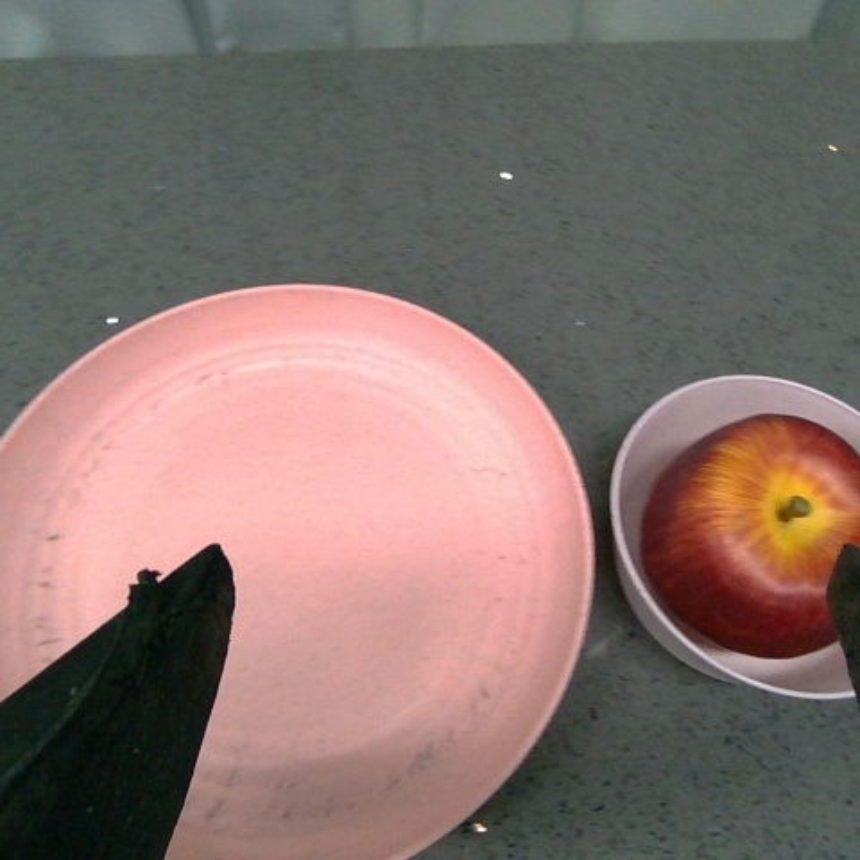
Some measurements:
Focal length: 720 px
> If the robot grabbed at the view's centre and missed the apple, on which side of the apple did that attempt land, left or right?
left
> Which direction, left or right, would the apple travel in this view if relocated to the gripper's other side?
left
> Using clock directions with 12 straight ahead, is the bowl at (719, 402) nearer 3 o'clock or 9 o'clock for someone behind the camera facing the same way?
3 o'clock
